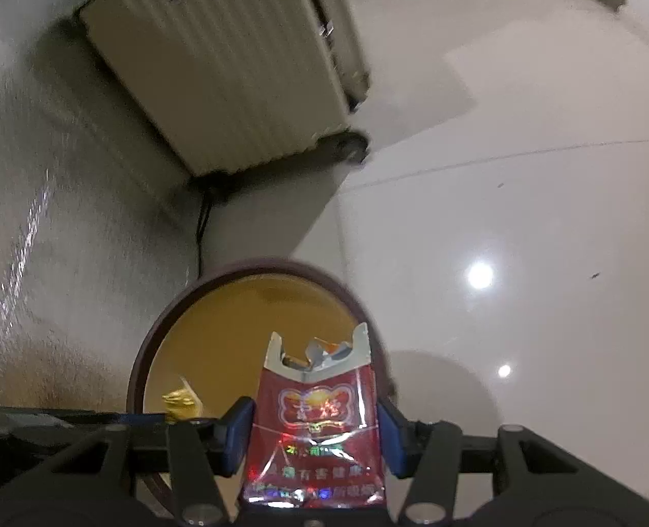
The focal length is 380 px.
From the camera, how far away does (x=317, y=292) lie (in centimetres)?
33.6

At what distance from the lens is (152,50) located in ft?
1.619

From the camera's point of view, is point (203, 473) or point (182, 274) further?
point (182, 274)

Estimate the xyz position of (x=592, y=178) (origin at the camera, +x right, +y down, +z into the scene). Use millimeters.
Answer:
(497, -177, 569)

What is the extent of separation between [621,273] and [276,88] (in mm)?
636

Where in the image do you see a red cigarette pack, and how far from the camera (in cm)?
(317, 426), 11.2 cm

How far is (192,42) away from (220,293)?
41.5cm

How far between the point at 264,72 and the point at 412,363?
0.509 metres

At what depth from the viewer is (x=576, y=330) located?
0.453 meters

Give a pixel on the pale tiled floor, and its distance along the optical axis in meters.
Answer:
(540, 212), 0.567 meters

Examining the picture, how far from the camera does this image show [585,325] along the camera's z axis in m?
0.452

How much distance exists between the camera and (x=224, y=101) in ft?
1.984

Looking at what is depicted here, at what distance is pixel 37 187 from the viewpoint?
34.7 centimetres

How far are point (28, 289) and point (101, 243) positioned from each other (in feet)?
0.477

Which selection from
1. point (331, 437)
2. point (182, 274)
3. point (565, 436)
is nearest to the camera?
point (331, 437)

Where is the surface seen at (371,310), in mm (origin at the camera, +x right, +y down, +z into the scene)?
(71, 70, 570)

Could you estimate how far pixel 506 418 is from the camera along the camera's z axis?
427 mm

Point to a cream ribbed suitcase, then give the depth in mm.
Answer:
(227, 59), 534 mm

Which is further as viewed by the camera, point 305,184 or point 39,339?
point 305,184

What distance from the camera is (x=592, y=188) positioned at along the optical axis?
21.96 inches
